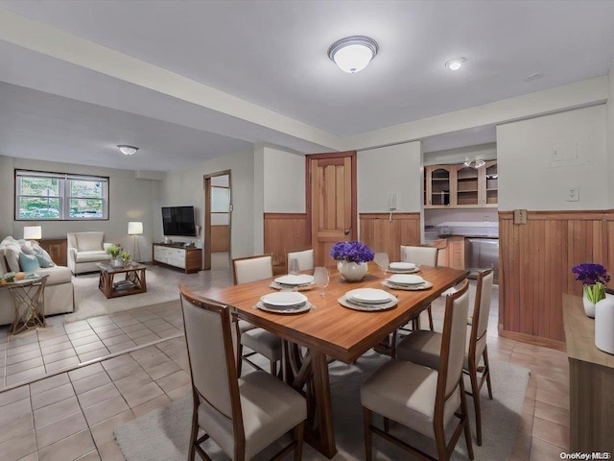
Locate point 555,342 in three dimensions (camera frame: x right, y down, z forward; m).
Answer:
(2.33, 1.04, 2.68)

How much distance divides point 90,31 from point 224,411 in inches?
90.3

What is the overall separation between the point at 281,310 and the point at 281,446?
76 cm

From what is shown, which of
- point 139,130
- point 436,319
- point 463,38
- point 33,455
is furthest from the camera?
point 139,130

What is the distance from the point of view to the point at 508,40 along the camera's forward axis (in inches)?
75.7

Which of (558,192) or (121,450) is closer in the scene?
(121,450)

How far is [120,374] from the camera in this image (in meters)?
2.24

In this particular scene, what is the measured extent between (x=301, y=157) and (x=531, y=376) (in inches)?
142

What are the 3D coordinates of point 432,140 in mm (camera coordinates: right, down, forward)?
(1561, -1119, 3582)

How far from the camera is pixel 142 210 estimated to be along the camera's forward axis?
7676 millimetres

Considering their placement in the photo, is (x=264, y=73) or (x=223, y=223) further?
(x=223, y=223)

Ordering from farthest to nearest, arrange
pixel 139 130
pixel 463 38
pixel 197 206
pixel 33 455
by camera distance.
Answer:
pixel 197 206 > pixel 139 130 > pixel 463 38 > pixel 33 455

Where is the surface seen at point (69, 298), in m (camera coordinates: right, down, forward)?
(-2.95, 0.84, 3.57)

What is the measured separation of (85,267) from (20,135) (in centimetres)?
279

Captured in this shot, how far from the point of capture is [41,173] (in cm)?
629

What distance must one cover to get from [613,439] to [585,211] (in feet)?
6.91

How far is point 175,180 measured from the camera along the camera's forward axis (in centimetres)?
737

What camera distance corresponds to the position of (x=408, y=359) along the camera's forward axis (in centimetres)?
173

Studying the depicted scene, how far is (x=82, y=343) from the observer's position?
9.11 ft

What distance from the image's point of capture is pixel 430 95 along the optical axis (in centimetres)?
275

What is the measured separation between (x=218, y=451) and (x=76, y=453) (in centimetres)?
74

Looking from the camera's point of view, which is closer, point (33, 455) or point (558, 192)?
point (33, 455)

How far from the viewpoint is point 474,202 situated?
5191mm
